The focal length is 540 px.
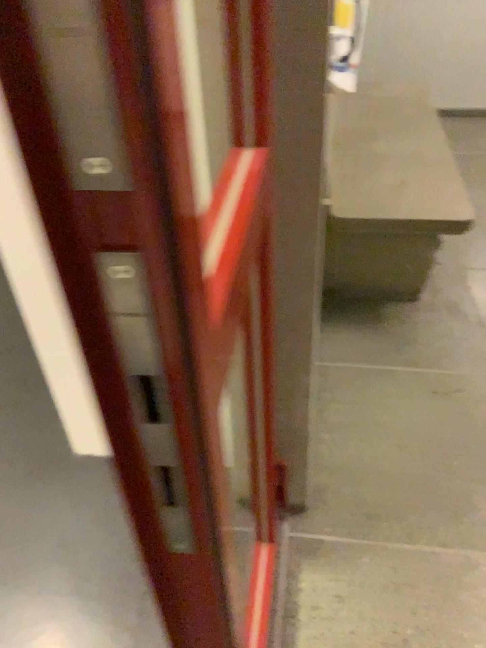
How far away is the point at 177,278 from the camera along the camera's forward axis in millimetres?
337

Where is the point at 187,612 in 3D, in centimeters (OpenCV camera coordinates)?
(-6, 32, 59)

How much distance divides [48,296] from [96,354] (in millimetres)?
1055

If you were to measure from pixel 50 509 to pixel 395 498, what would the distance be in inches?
38.8

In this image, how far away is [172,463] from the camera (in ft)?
1.47

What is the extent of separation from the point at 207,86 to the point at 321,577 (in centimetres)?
117

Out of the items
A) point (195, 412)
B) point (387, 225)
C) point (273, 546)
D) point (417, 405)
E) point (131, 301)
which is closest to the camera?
point (131, 301)

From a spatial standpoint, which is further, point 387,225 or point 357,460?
point 387,225

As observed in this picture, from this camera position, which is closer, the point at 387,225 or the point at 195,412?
the point at 195,412

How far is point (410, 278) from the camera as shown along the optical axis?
2.24 metres

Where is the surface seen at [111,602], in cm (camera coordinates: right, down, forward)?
(-32, 71, 135)

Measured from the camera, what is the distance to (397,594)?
133cm

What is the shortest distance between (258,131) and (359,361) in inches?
54.9

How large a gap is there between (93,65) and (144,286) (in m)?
0.13

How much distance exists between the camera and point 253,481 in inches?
47.8

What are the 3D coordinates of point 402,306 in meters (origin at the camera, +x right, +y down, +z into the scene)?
(0.66, -0.04, 2.25)

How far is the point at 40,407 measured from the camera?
6.20ft

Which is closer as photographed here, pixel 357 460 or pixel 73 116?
pixel 73 116

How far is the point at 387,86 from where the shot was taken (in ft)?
10.5

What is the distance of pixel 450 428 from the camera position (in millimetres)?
1741

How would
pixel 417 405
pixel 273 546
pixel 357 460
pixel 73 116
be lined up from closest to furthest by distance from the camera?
pixel 73 116 → pixel 273 546 → pixel 357 460 → pixel 417 405

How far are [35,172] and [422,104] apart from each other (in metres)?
2.98

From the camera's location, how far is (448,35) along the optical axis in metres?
3.73
